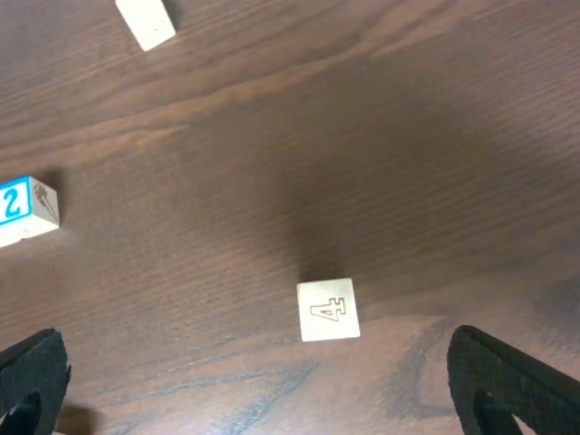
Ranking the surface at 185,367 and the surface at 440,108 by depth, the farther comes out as the surface at 440,108.
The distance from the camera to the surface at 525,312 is twenty-three centimetres.
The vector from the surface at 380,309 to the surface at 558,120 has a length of seventeen centimetres.
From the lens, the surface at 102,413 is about twenty-three centimetres away.
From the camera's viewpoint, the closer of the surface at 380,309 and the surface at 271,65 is the surface at 380,309.
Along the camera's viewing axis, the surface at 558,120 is twenty-six centimetres out.
